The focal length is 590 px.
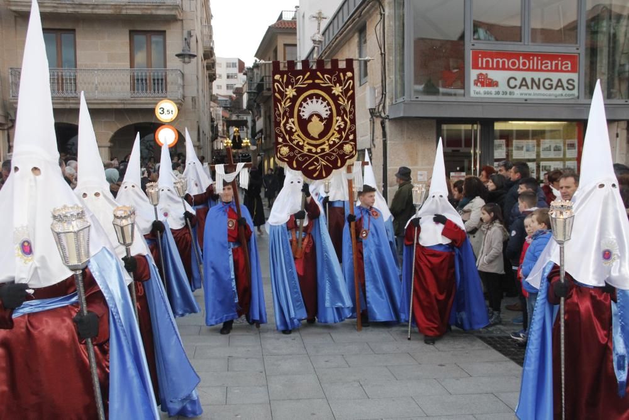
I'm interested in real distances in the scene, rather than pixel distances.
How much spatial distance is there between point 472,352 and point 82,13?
19.6 meters

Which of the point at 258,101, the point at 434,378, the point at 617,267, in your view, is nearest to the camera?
the point at 617,267

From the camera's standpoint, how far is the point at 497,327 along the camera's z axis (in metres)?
7.24

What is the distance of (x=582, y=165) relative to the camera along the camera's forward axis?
3.98m

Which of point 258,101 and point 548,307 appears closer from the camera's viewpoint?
point 548,307

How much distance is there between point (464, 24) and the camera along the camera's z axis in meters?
12.3

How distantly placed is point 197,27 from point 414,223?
21.2m

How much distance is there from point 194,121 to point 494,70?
12.8m

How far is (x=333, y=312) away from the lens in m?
7.28

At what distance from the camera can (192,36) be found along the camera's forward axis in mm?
21859

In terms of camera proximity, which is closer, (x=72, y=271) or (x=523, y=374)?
(x=72, y=271)

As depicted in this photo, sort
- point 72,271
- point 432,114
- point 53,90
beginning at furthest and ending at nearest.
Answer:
point 53,90
point 432,114
point 72,271

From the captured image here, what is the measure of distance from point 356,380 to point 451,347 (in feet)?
4.92

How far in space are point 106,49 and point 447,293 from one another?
61.2 feet

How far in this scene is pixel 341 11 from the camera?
1706 cm

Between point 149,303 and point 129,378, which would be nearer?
point 129,378

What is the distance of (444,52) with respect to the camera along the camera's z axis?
1225 cm

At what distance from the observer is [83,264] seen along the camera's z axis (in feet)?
9.50

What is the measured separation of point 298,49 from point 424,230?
2342 centimetres

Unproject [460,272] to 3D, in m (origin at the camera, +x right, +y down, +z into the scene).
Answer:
(1.68, 0.72, 6.78)

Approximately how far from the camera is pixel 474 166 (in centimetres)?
1289

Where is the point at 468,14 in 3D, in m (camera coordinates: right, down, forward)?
(3.19, -4.04, 12.20)

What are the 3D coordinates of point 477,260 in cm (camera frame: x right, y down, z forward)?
(206, 63, 741)
